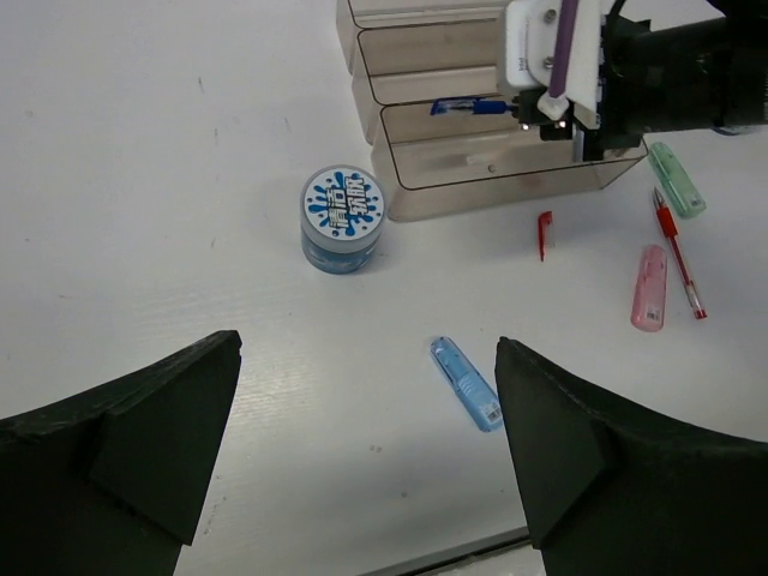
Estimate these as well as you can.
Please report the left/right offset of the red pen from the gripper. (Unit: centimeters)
Right 29.2 centimeters.
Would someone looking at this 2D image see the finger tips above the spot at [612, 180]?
No.
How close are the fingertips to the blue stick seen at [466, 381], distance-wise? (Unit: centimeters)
Roughly 24.6 centimeters.
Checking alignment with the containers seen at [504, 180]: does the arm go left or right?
Right.
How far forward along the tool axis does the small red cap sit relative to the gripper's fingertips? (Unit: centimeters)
Roughly 24.2 centimeters.
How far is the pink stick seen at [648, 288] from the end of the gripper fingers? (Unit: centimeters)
Roughly 37.6 centimeters.
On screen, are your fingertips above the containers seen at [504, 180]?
No.
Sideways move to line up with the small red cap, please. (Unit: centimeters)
Right 15.5 centimeters.
